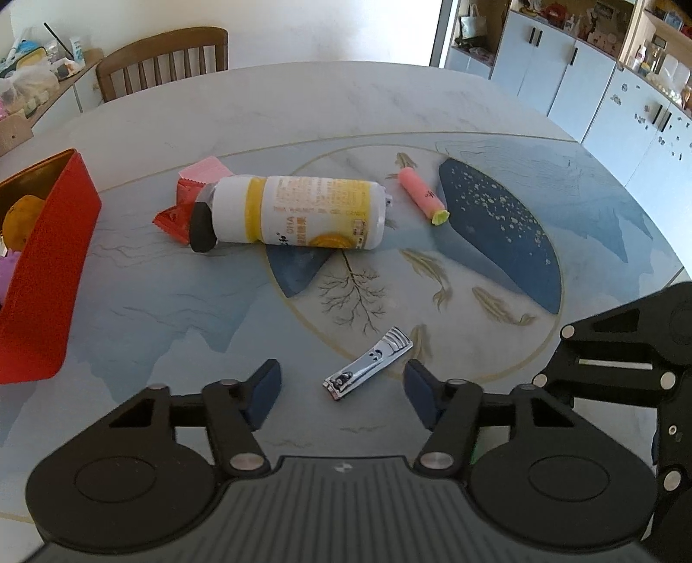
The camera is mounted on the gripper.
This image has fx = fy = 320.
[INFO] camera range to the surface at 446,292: 8.2 in.
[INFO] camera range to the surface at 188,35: 27.4 in.
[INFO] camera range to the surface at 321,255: 8.5 in.
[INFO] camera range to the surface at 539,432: 2.5 in.
